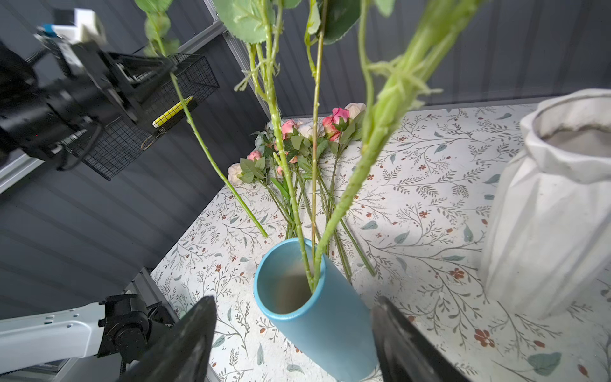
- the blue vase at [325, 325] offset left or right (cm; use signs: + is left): -2.8
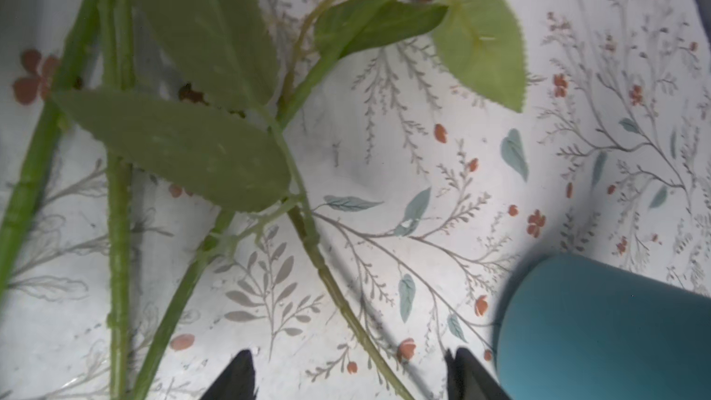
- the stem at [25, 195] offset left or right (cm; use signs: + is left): 9.1
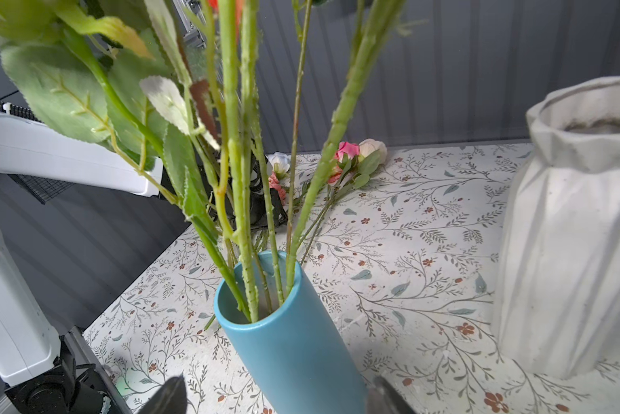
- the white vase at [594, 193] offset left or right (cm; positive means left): -18.5
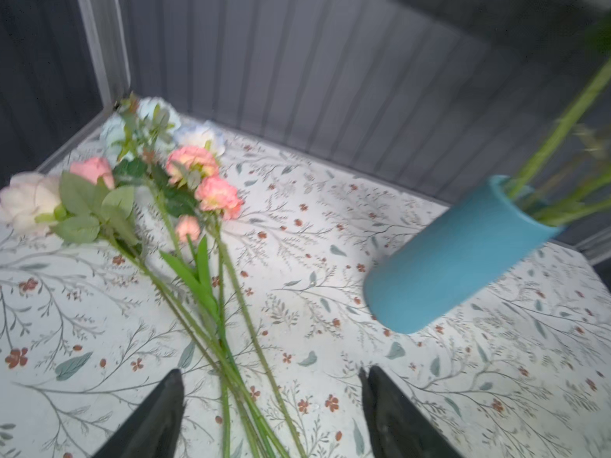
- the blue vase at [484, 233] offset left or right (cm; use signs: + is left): -20.5
